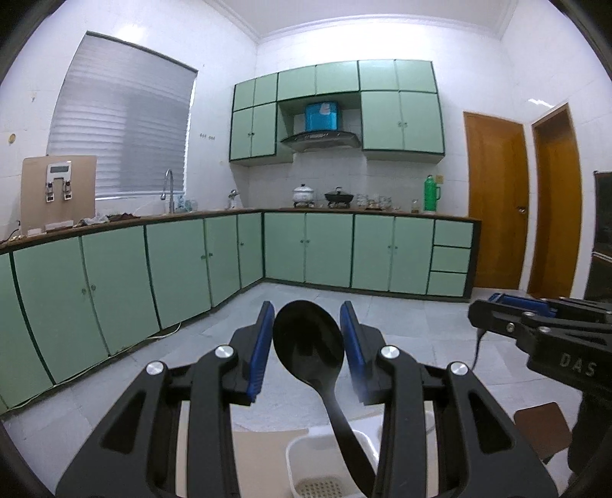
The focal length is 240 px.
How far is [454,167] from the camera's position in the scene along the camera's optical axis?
6.770 feet

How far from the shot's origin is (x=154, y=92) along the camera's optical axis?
1389 mm

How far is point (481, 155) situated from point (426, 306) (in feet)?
5.785

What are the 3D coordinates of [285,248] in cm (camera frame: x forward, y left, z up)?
(236.7, 22.6, 2.8)

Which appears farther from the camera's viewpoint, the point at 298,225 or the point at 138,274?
the point at 298,225

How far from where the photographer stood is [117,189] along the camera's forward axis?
4.299 feet

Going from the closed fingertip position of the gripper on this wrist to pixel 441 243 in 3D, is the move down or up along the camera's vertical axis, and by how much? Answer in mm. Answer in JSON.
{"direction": "up", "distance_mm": 101}

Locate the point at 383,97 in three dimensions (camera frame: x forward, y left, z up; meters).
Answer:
(1.805, -0.726, 1.464)

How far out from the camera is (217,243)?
174.9 cm

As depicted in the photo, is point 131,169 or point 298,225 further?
point 298,225

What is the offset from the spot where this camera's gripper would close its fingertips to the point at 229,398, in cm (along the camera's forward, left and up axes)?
(-6.6, 2.6, -1.4)

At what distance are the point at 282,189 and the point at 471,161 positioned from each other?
89.95 inches

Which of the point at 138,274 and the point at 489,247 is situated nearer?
the point at 138,274

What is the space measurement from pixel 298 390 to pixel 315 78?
2667 millimetres

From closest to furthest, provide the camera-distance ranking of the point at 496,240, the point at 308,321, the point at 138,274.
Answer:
the point at 308,321, the point at 138,274, the point at 496,240

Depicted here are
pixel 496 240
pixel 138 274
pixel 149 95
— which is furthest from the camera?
pixel 496 240

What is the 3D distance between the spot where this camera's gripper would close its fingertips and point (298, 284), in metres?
2.285

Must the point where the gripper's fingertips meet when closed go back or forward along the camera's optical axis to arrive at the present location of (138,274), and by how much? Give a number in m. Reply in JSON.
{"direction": "forward", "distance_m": 0.973}

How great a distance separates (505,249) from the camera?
1.975 metres

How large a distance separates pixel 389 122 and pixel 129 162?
2.276 meters

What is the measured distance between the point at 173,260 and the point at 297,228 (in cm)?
123.4

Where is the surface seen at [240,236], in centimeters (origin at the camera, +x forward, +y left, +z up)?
(204.5, 60.4, 13.1)

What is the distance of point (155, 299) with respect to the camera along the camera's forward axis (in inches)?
48.29

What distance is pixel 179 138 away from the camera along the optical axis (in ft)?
5.920

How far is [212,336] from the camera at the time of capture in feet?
4.514

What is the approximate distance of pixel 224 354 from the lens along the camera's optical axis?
0.245ft

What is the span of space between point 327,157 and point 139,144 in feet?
6.548
